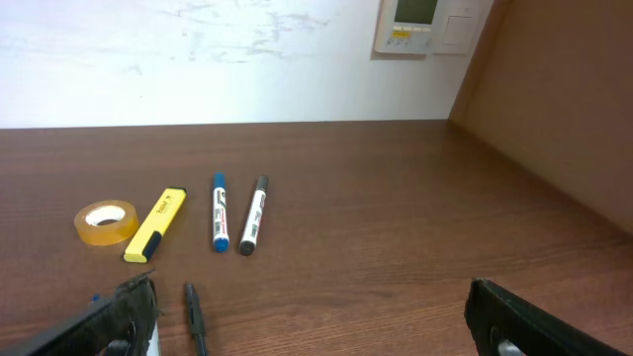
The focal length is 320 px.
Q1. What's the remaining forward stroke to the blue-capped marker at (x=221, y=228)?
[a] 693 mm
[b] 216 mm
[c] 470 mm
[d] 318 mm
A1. [b]

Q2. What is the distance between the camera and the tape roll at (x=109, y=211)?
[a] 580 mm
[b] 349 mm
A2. [b]

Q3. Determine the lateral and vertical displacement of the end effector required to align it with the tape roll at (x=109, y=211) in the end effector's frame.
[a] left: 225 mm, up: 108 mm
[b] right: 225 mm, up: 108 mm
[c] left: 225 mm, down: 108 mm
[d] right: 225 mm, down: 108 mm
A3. [c]

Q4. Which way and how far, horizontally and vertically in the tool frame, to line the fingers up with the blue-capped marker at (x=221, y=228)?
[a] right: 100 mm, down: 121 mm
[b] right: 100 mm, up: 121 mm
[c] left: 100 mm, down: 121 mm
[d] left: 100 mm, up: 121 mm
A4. [c]

